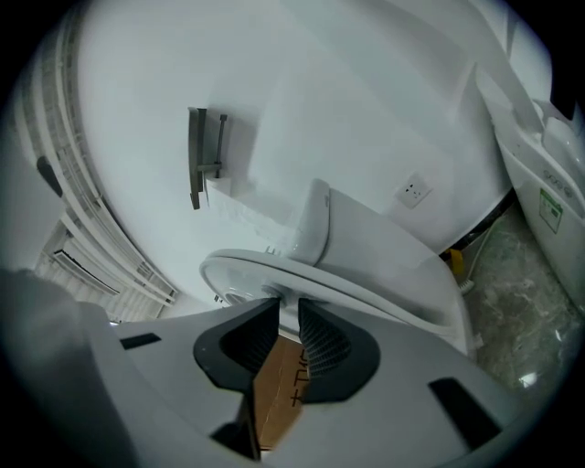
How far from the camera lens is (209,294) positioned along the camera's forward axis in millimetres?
1698

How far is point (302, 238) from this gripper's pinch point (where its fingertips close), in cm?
5.0

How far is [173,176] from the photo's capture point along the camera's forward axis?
0.41m

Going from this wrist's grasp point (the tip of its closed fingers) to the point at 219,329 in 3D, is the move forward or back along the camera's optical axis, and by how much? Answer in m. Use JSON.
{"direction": "back", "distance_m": 0.049}

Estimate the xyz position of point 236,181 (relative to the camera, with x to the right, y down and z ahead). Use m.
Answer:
(-0.169, -0.152, 0.386)

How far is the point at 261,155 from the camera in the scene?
0.32 meters

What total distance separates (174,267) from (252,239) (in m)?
1.43

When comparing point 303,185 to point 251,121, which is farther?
point 303,185

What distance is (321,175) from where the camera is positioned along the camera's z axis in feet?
1.09

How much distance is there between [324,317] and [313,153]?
324mm

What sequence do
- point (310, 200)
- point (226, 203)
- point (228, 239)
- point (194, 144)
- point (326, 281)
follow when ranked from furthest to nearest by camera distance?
point (228, 239)
point (226, 203)
point (194, 144)
point (310, 200)
point (326, 281)

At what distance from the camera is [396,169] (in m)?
0.27

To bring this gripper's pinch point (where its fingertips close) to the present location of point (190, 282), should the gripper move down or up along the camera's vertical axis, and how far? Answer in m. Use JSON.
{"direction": "down", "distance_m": 0.622}

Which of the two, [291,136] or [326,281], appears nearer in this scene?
[326,281]

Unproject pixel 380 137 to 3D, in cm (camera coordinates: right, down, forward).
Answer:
(19.2, -20.5, 23.6)

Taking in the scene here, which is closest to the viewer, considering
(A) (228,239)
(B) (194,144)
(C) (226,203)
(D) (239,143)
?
(B) (194,144)

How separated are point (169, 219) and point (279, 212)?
0.67 m

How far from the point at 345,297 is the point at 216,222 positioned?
57.8 cm

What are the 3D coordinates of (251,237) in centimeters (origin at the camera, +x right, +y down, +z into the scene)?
(-16.5, 2.2, 55.0)

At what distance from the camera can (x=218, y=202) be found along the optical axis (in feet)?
1.21

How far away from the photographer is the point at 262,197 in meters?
0.41

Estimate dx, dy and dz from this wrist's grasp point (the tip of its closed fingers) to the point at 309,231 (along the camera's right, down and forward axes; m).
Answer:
(0.021, -0.053, 0.005)

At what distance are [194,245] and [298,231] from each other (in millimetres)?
873

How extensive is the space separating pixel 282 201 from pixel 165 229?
0.85 meters

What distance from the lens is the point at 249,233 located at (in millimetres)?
539

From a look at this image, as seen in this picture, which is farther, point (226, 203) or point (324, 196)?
point (226, 203)

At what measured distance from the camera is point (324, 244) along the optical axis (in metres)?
0.11
